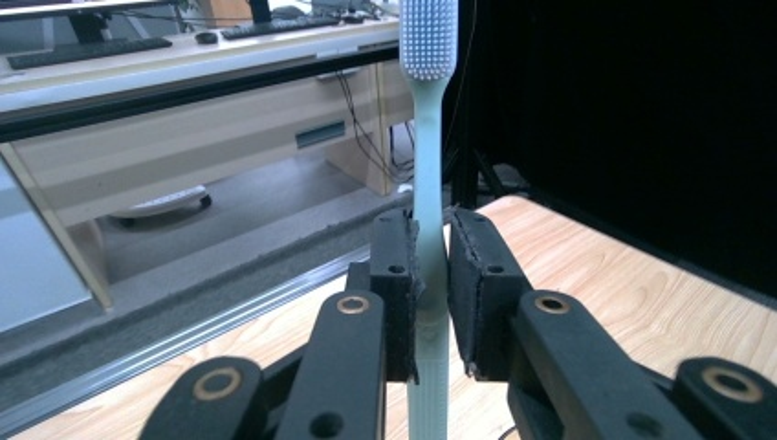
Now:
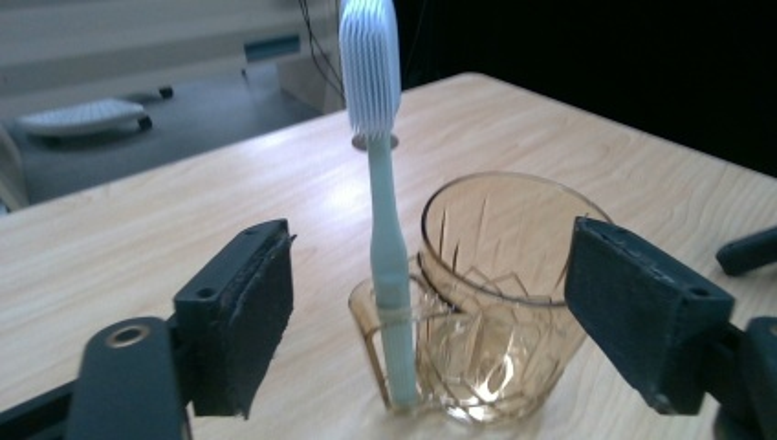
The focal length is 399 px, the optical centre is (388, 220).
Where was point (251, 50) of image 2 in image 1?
[302, 138]
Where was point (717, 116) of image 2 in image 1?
[768, 196]
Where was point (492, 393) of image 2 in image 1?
out of view
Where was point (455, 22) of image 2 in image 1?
[490, 102]
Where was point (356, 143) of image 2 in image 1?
hidden
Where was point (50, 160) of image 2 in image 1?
[126, 240]
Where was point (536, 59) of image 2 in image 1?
[572, 136]
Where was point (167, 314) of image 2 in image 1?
out of view
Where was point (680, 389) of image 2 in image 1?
on the gripper
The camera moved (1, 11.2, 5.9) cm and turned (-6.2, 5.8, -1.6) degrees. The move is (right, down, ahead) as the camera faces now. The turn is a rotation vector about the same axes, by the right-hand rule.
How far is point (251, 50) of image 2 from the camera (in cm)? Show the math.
Match in image 1: (302, 138)
Lens distortion: small
Corrected for the turn = (302, 138) rotated by (6.2, -5.8, 1.6) degrees = (258, 86)
Shift in y = 86 - 50 = 36 px
Pixels from centre = 86 - 220 = -134 px
Depth = (focal length * move down - pixels from centre * move ahead) / shift = (399 * 11.2 - (-134) * 5.9) / 36 = (4468.8 - (-790.6)) / 36 = 5259.4 / 36 = 146.1 cm
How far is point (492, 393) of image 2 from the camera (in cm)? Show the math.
Match in image 1: out of view, so can't triangulate
Depth ≈ 17.1 cm
